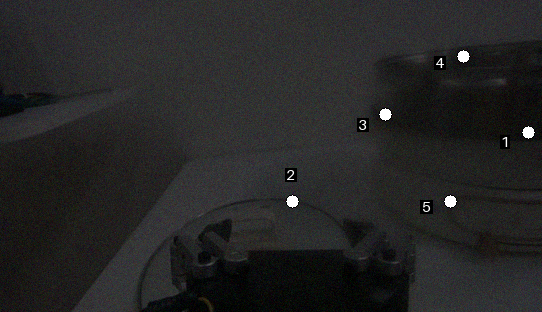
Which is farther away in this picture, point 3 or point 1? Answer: point 3
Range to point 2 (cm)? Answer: roughly 49.1 centimeters
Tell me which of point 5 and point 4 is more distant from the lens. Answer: point 4
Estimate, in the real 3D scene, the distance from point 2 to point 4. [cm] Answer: roughly 39.3 centimeters
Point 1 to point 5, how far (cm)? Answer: roughly 10.5 centimeters
